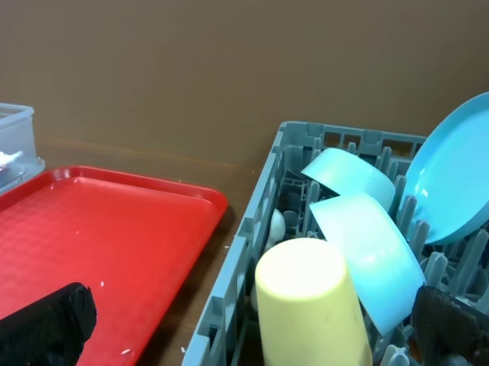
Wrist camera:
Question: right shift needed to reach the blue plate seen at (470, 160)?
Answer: Yes.

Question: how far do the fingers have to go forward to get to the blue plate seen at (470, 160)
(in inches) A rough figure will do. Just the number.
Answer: 11

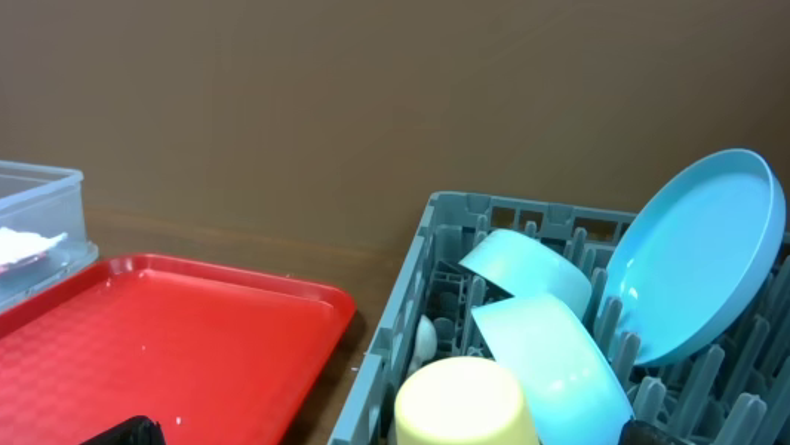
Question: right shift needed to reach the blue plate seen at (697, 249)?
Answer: Yes.

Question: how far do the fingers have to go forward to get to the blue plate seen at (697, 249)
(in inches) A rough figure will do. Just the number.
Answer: 11

